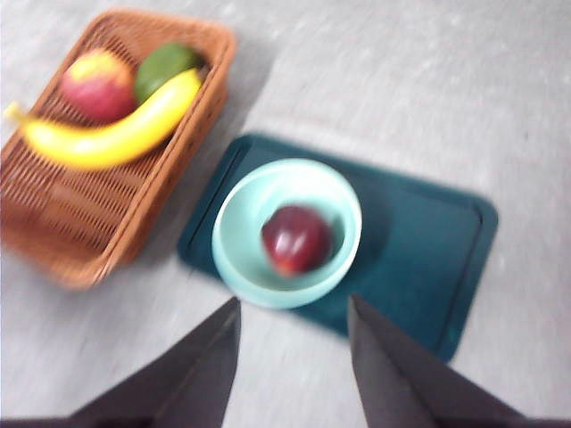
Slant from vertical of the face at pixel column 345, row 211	27 deg
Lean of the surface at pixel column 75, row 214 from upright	87 deg
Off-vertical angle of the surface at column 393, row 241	88 deg
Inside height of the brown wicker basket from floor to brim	2.1 in
